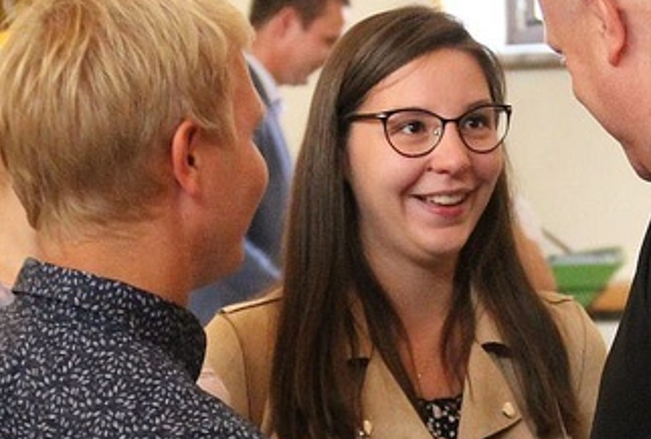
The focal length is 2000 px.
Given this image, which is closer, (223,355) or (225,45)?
(225,45)

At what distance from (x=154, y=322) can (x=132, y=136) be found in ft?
0.53

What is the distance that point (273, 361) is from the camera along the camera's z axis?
8.89ft

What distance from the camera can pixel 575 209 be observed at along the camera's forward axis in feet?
26.3

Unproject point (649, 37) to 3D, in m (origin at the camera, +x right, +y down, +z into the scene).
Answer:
(0.34, -0.19, 2.12)

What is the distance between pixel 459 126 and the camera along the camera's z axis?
2.73 meters

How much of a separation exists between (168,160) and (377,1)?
6.32 meters

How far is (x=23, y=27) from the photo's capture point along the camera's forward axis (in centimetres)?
179

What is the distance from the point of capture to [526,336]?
108 inches

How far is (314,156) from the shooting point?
278 cm

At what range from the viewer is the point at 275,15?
22.5ft

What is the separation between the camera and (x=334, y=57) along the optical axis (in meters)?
2.79

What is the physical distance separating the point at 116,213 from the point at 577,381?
1.19 metres

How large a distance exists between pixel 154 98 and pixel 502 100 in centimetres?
115

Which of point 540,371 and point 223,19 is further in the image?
point 540,371

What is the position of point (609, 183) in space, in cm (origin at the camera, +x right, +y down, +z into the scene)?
(113, -15, 796)

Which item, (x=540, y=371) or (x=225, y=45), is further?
(x=540, y=371)

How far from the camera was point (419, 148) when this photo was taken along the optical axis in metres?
2.72

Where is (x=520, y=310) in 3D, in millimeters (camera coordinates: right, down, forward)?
(273, 127, 2786)

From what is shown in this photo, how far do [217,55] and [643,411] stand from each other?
1.93ft

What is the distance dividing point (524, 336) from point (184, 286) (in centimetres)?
104
